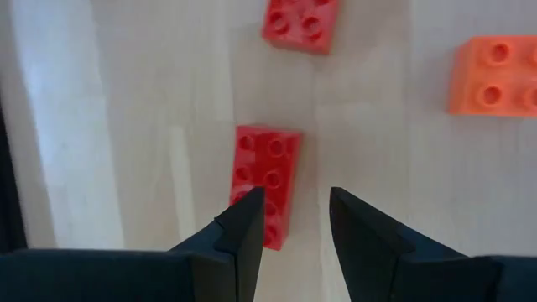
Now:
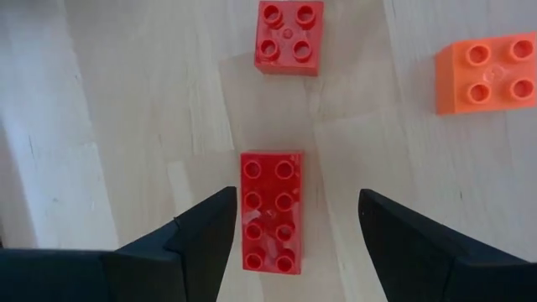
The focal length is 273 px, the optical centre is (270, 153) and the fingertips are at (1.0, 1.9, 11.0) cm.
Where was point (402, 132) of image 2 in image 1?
[406, 126]
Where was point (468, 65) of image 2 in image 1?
[485, 64]
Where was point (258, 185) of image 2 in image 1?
[249, 160]
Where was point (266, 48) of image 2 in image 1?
[276, 20]
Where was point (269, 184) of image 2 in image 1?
[260, 160]
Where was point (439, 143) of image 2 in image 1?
[443, 143]
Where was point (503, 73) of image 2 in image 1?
[521, 77]
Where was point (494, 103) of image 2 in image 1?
[506, 109]
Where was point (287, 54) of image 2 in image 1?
[296, 29]
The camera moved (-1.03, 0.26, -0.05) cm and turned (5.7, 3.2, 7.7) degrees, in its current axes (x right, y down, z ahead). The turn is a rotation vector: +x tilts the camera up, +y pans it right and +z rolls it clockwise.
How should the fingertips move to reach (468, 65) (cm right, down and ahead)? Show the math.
Match in image 1: (485, 64)
Lens distortion: small
Without the rotation = (485, 64) rotated by (-5.7, -3.2, -7.7) degrees = (444, 71)
Disparity in x = 444 - 468 = -24 px
Pixels from centre = 444 - 270 = 174 px
Depth = (focal length * move right - pixels from centre * move ahead) / disparity = (273 * (-1.03) - 174 * (-0.05)) / (-24) = (-281.19 - (-8.7)) / (-24) = -272.49 / (-24) = 11.4 cm
Right of the camera = (x - centre x) * depth / focal length = (468 - 270) * 11.4 / 273 = 8.3 cm
Down from the camera = (y - centre y) * depth / focal length = (65 - 153) * 11.4 / 273 = -3.7 cm
From the fingertips = (right, down, depth) - fingertips = (8.3, -3.7, 11.4) - (1.0, 1.9, 11.0) = (7.3, -5.6, 0.4) cm
Between the fingers? no
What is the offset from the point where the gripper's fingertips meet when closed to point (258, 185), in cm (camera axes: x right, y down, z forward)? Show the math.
Match in image 1: (249, 160)
Lens distortion: small
Without the rotation = (249, 160) rotated by (-5.7, -3.2, -7.7) degrees = (236, 191)
Disparity in x = 236 - 258 = -22 px
Pixels from centre = 236 - 270 = -34 px
Depth = (focal length * move right - pixels from centre * move ahead) / disparity = (273 * (-1.03) - (-34) * (-0.05)) / (-22) = (-281.19 - 1.7) / (-22) = -282.89 / (-22) = 12.9 cm
Right of the camera = (x - centre x) * depth / focal length = (258 - 270) * 12.9 / 273 = -0.6 cm
Down from the camera = (y - centre y) * depth / focal length = (185 - 153) * 12.9 / 273 = 1.5 cm
From the fingertips = (right, down, depth) - fingertips = (-0.6, 1.5, 12.9) - (1.0, 1.9, 11.0) = (-1.6, -0.4, 1.9) cm
Between the fingers? no
